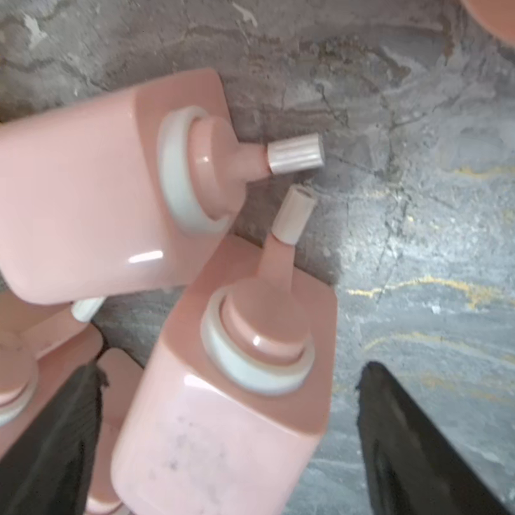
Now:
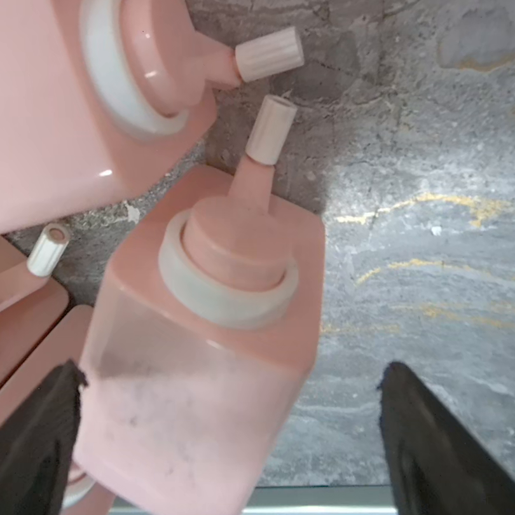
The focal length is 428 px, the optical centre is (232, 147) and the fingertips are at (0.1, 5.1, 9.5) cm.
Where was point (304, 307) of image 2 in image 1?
[320, 378]
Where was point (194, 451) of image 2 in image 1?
[223, 496]
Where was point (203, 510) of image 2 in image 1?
out of view
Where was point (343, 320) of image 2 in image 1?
[350, 381]
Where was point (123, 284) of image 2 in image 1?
[173, 352]
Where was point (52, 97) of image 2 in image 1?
[132, 204]
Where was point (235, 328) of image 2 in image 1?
[262, 395]
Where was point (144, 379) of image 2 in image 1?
[185, 432]
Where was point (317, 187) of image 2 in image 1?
[331, 262]
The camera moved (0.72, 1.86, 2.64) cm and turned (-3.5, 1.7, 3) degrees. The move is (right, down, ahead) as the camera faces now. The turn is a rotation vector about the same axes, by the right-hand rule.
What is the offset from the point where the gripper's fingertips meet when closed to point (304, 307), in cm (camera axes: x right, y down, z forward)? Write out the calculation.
Same point in image 1: (320, 378)
Lens distortion: small, but non-square pixels can throw off triangulation
Depth by eye: about 10.9 cm
Right of the camera: about 1.8 cm
Down from the camera: about 3.8 cm
Offset = (right, down, depth) - fingertips = (1.8, 3.8, 10.9) - (0.1, 5.1, 9.5) = (1.7, -1.3, 1.4) cm
Would the fingertips close on that exact spot? no
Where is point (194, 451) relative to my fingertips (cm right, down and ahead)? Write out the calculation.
Same point in image 1: (223, 496)
Lens distortion: small
Corrected for the turn = (223, 496) rotated by (3.5, -1.7, -3) degrees = (228, 455)
Parallax in x = 228 - 194 = 34 px
Pixels from centre = 228 - 232 = -4 px
Depth = (focal length * move right - pixels from centre * move ahead) / parallax = (428 * 0.72 - (-4) * 2.64) / 34 = (308.16 - (-10.56)) / 34 = 318.72 / 34 = 9.4 cm
Right of the camera: about -0.8 cm
Down from the camera: about 6.2 cm
Offset = (right, down, depth) - fingertips = (-0.8, 6.2, 9.4) - (0.1, 5.1, 9.5) = (-0.9, 1.1, -0.1) cm
Would the fingertips close on that exact spot? yes
